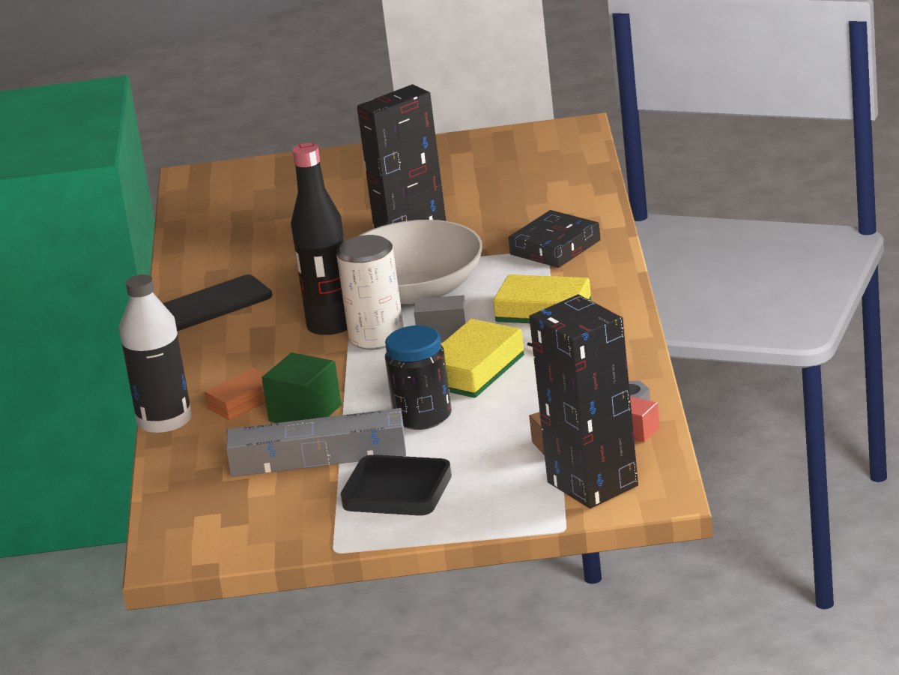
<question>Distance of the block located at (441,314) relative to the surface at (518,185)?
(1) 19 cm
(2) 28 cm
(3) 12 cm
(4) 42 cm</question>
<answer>4</answer>
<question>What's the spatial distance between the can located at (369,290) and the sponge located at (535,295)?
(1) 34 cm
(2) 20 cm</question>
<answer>2</answer>
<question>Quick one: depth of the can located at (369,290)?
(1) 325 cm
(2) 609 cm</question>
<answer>1</answer>
